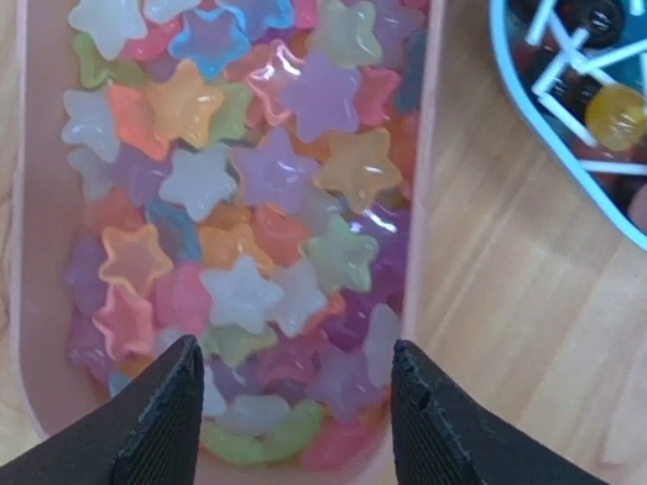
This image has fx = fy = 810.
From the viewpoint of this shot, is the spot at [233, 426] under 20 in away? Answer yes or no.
yes

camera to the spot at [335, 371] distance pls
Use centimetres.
21.4

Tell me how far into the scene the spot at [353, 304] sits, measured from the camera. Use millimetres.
209

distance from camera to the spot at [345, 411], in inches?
8.5

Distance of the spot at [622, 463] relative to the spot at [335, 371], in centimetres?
8.4

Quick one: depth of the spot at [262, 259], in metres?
0.213

